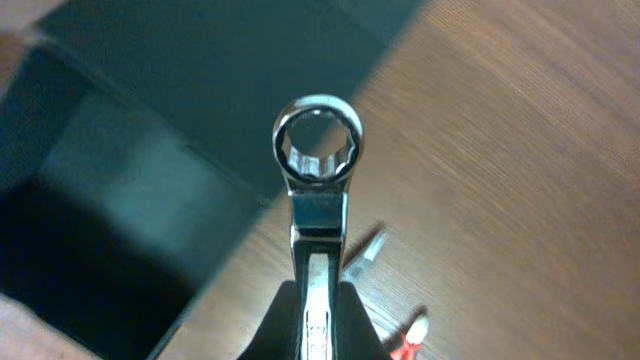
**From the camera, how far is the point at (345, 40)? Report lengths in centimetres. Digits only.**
28.0

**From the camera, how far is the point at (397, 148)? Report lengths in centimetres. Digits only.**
31.0

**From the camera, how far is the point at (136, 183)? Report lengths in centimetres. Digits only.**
31.2

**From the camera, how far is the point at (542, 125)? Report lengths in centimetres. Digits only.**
30.8

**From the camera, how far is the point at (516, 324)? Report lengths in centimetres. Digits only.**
33.7

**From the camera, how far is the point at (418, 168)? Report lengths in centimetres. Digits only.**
31.3

